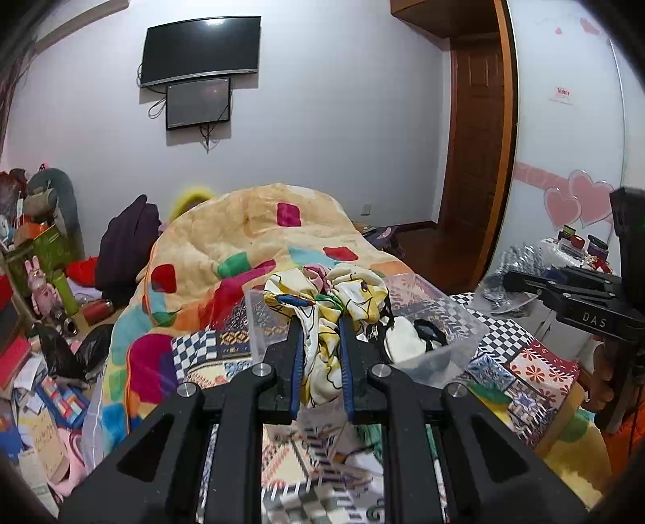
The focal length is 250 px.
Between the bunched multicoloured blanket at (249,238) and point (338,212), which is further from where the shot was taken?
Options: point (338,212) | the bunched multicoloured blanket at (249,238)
point (338,212)
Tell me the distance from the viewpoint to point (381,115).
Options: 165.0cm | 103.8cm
165.0cm
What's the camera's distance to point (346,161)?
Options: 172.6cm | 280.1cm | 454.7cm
172.6cm
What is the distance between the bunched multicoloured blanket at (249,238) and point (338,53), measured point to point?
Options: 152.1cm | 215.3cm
152.1cm
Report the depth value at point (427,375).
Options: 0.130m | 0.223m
0.223m
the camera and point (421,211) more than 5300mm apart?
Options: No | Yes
No
